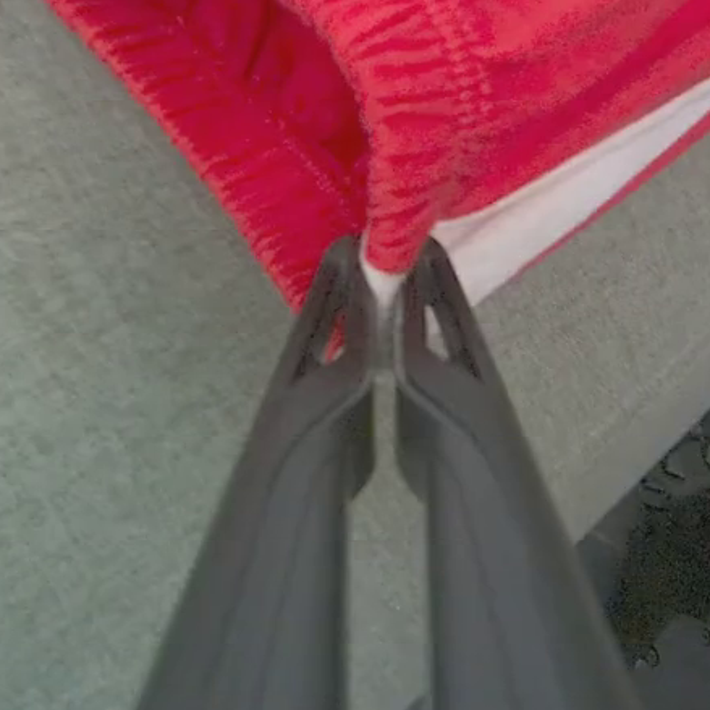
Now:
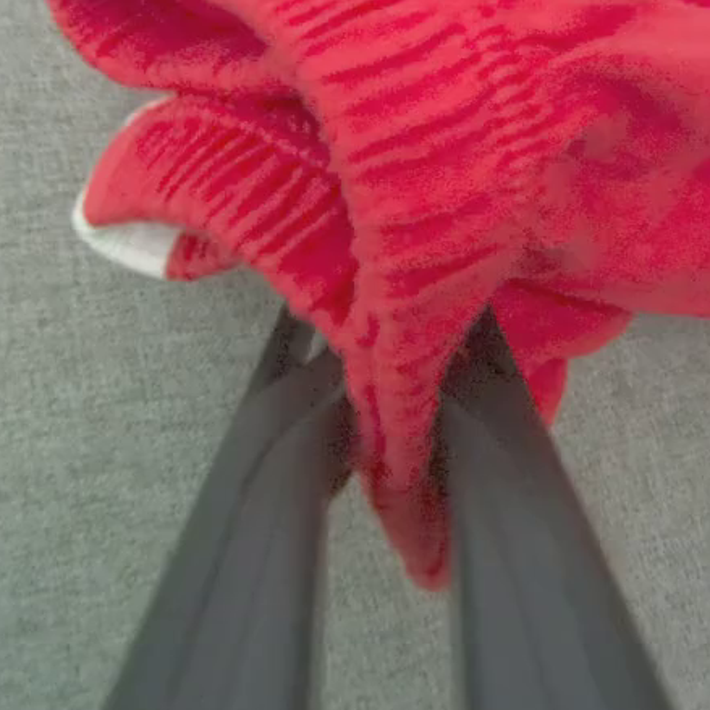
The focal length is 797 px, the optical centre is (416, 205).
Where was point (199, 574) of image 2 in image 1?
on the gripper
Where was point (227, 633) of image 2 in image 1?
on the gripper
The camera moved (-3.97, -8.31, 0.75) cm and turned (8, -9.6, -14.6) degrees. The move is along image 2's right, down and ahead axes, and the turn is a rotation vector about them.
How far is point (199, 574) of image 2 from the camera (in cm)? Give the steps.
In image 1: it moves with the camera, so can't triangulate
Estimated depth ≈ 6.0 cm
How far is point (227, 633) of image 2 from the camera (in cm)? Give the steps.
In image 1: it moves with the camera, so can't triangulate
Estimated depth ≈ 5.5 cm
